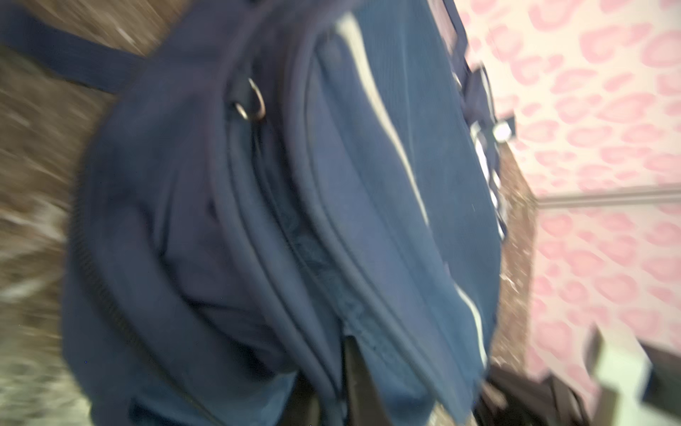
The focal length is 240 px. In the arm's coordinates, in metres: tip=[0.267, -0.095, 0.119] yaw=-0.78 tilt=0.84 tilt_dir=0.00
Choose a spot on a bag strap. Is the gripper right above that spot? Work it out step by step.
Bag strap: pixel (100, 67)
Going straight down, the gripper lands at: (237, 295)
Offset right in the image: about -0.083 m
Offset up in the image: about 0.133 m
Image right, in the arm's axes = (cos(yaw), sin(yaw)) = (cos(-0.78), sin(-0.78)) = (0.711, -0.703)
Image up, in the arm's axes = (-sin(yaw), cos(yaw)) = (0.703, 0.711)
Move = offset right * image right + offset up * image up = -0.083 * (0.711, -0.703) + 0.133 * (0.703, 0.711) = (0.034, 0.153) m
Goal = tip + move = (0.267, -0.095) + (0.034, 0.153) = (0.301, 0.058) m
Length of the move = sqrt(0.034^2 + 0.153^2) = 0.157 m
Lined up (within 0.02 m)? 0.157 >= 0.02, so no
